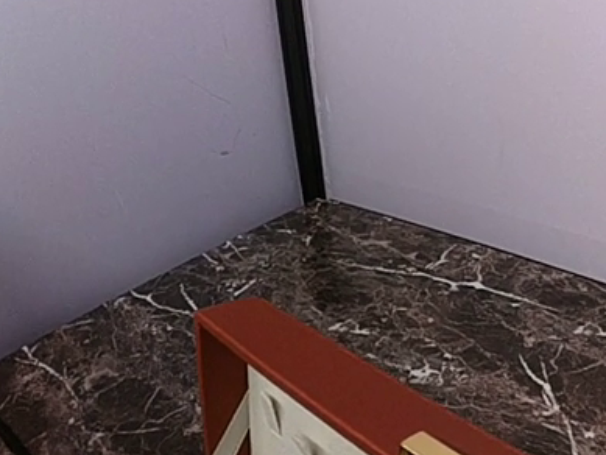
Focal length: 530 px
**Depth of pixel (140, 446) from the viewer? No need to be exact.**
around 0.42 m

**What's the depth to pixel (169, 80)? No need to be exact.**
around 0.72 m

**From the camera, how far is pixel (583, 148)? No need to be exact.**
around 0.54 m

